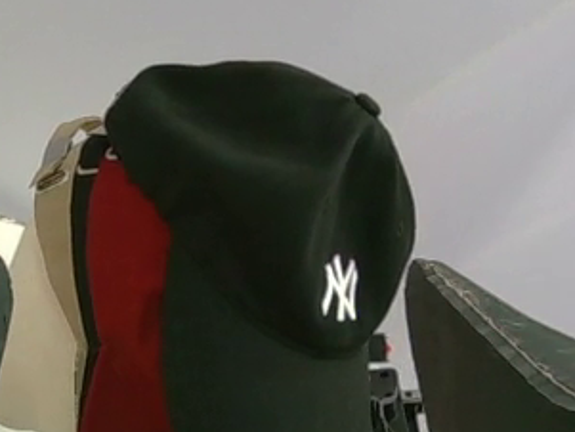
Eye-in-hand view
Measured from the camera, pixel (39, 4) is 27.1 in away.
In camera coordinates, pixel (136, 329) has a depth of 15.8 in.
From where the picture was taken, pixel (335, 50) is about 36.0 in away.
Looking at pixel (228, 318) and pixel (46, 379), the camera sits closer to pixel (228, 318).
